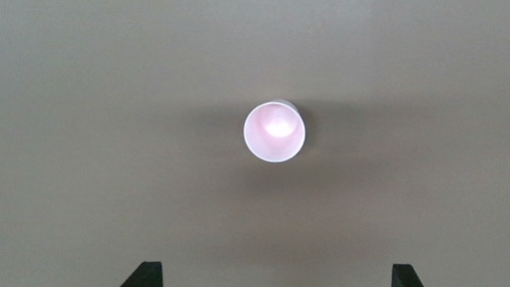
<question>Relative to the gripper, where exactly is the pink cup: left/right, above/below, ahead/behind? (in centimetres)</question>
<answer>Left by 3.2 cm; up by 2.6 cm; forward by 39.8 cm.</answer>
